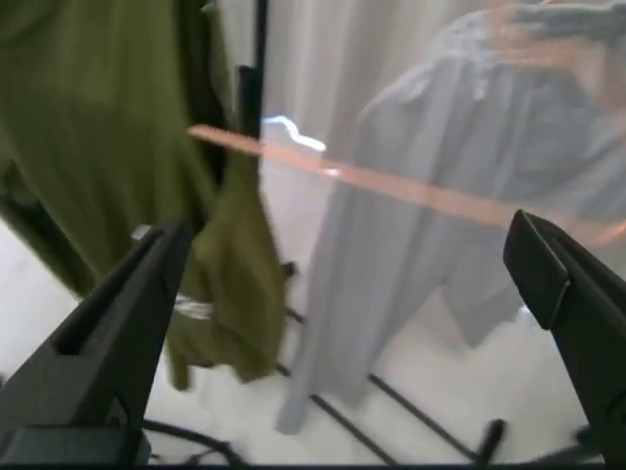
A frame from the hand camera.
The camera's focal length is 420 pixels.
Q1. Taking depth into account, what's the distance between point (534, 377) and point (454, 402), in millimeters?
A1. 273 millimeters

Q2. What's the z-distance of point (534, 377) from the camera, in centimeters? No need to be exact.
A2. 121 centimeters

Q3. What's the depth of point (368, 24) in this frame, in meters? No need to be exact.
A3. 1.23 meters

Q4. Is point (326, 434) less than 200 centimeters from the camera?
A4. yep

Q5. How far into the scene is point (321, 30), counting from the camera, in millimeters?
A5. 1365 millimeters

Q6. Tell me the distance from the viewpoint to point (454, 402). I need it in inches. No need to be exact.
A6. 45 inches

